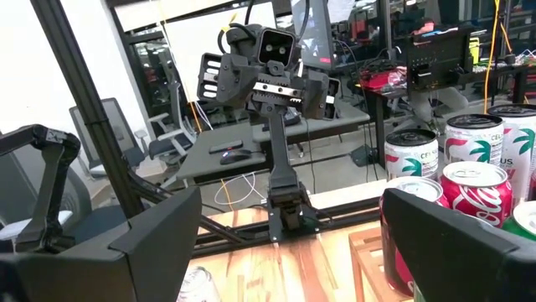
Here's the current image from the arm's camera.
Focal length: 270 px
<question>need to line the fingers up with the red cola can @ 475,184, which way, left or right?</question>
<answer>Right for the red cola can @ 475,184.</answer>
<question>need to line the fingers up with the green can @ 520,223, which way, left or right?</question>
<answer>Right for the green can @ 520,223.</answer>
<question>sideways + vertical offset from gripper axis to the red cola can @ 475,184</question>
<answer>Move 18.8 cm right and 6.8 cm down.</answer>
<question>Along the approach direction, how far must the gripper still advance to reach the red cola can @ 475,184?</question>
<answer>Around 14.0 cm to go.</answer>
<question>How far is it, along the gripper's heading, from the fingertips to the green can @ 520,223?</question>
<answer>7.8 cm more.</answer>
